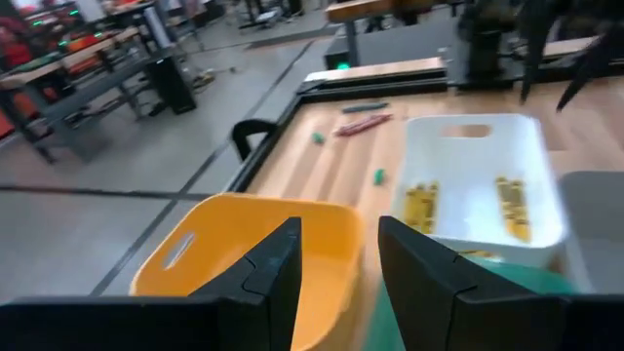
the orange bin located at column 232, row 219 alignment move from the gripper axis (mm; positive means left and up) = (109, -121)
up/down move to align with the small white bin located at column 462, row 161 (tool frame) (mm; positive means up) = -62
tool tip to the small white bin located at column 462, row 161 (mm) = 346
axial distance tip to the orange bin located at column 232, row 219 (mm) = 242
